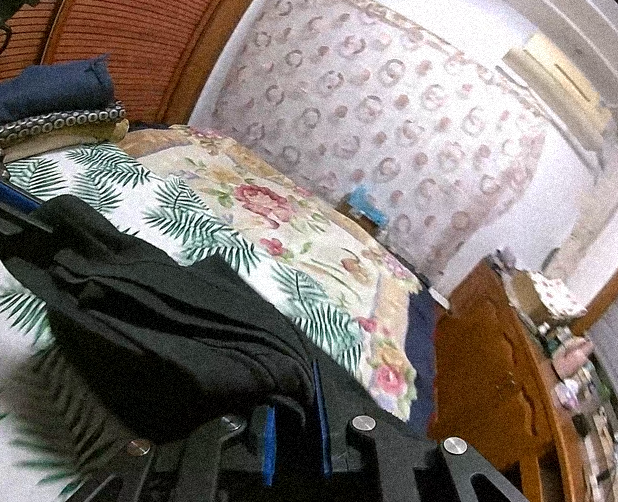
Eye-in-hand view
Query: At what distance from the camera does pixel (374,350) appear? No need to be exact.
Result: Pixel (374,350) lies at roughly 0.8 meters from the camera.
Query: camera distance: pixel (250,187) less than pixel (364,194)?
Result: yes
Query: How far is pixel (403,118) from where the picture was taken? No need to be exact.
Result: Looking through the camera, pixel (403,118) is about 1.8 meters away.
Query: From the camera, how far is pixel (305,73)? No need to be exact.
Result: Pixel (305,73) lies at roughly 1.9 meters from the camera.
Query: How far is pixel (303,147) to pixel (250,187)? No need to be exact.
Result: A string stretched from pixel (303,147) to pixel (250,187) would measure 1.0 meters.
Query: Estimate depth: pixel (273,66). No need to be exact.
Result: By my estimate, pixel (273,66) is 1.9 meters from the camera.
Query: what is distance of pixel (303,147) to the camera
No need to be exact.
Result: From where the picture was taken, pixel (303,147) is about 2.1 meters away.
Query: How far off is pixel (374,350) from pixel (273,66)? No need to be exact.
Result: Going straight from pixel (273,66) to pixel (374,350) covers 2.0 meters.
